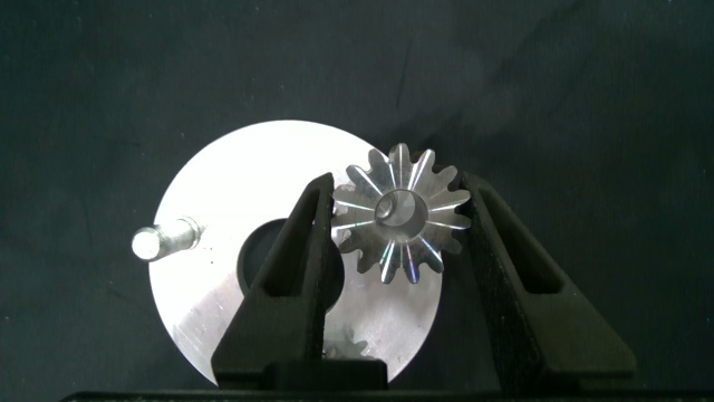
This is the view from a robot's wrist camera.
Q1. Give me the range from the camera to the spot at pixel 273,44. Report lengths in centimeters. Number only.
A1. 16.1

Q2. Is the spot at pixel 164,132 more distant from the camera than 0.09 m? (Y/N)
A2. Y

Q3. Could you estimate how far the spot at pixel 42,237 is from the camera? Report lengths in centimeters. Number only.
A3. 18.0

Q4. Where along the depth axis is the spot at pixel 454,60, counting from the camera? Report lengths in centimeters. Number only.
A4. 15.5

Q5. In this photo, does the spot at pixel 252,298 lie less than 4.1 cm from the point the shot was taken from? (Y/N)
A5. N

